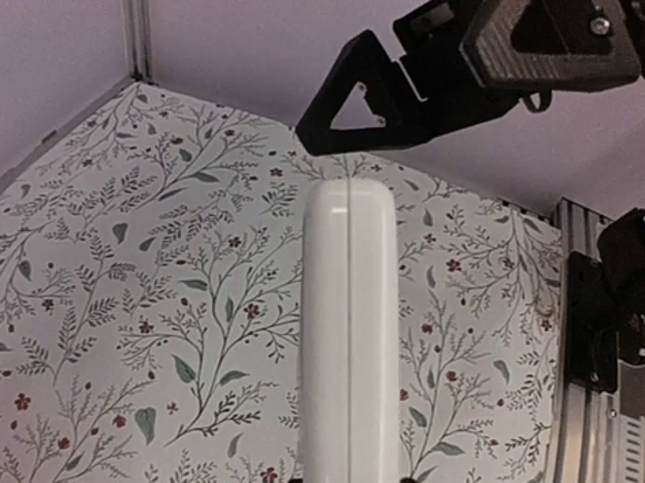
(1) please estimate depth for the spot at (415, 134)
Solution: 23.2 cm
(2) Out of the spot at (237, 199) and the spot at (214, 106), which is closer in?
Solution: The spot at (237, 199)
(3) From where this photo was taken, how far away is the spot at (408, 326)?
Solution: 46.3 cm
